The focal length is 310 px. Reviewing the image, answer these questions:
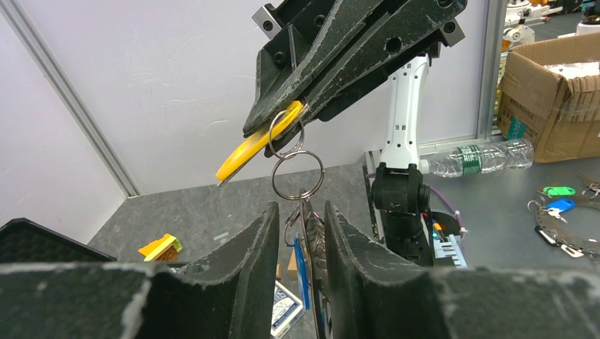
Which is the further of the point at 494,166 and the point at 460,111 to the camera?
the point at 460,111

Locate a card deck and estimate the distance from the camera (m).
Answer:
(287, 307), 0.471 m

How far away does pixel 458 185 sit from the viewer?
2.087ft

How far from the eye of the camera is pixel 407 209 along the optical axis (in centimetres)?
47.1

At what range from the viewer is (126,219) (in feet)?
2.657

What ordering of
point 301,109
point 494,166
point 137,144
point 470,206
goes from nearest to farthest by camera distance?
point 301,109 → point 470,206 → point 494,166 → point 137,144

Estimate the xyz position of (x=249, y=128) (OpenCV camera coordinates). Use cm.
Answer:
(-2.3, -1.7, 12.5)

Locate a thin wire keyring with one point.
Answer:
(298, 177)

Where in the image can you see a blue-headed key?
(300,265)

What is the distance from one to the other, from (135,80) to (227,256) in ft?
2.702

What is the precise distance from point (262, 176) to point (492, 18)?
0.654 m

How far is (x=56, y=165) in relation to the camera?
2.404 feet

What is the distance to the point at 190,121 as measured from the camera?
809mm

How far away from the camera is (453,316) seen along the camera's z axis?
0.099 ft

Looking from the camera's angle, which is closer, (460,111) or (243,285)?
(243,285)

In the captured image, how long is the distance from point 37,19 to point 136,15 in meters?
0.235

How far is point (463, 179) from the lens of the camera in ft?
2.121

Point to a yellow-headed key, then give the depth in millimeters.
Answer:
[246, 152], 121 millimeters

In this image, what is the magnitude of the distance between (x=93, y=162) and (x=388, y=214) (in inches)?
31.28

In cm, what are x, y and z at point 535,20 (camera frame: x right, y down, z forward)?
(85.3, -55.5, 112.0)

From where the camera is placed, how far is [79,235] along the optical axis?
0.768 m
